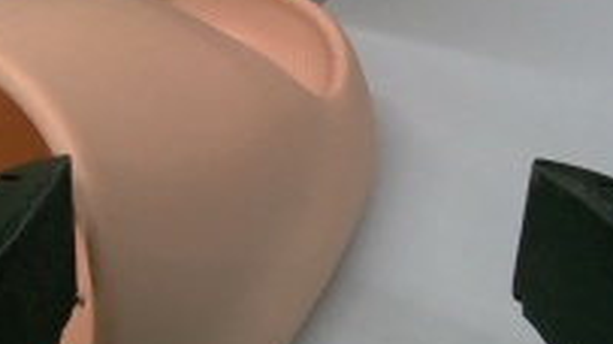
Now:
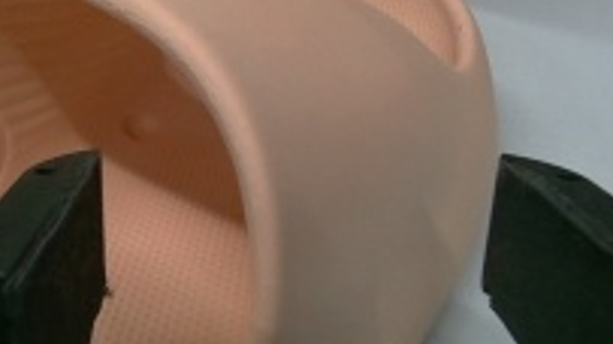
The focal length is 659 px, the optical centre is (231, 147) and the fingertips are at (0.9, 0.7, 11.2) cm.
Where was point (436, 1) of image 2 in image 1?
[319, 34]
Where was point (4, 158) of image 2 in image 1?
out of view
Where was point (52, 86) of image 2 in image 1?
out of view
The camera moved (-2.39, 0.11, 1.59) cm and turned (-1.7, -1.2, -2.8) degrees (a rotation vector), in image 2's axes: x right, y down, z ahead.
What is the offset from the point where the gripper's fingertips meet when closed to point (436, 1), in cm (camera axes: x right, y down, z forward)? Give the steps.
In image 1: (319, 34)
Lens distortion: small
Corrected for the turn = (319, 34) rotated by (1.7, 1.2, 2.8) degrees = (340, 18)
Disparity in x = 340 - 436 = -96 px
Pixels from centre = 340 - 231 = 109 px
Depth = (focal length * move right - pixels from centre * move ahead) / disparity = (659 * (-2.39) - 109 * 1.59) / (-96) = (-1575.01 - 173.31) / (-96) = -1748.32 / (-96) = 18.2 cm
Right of the camera = (x - centre x) * depth / focal length = (436 - 231) * 18.2 / 659 = 5.7 cm
Down from the camera = (y - centre y) * depth / focal length = (1 - 147) * 18.2 / 659 = -4.0 cm
Offset = (right, down, depth) - fingertips = (5.7, -4.0, 18.2) - (0.9, 0.7, 11.2) = (4.8, -4.7, 7.0) cm
Between the fingers? no
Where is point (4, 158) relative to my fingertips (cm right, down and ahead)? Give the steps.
In image 1: out of view, so can't triangulate
Depth ≈ 14.4 cm
Right of the camera = (x - centre x) * depth / focal length = (4 - 231) * 14.4 / 659 = -5.0 cm
Down from the camera = (y - centre y) * depth / focal length = (158 - 147) * 14.4 / 659 = 0.2 cm
Offset = (right, down, depth) - fingertips = (-5.0, 0.2, 14.4) - (0.9, 0.7, 11.2) = (-5.9, -0.5, 3.2) cm
Between the fingers? no
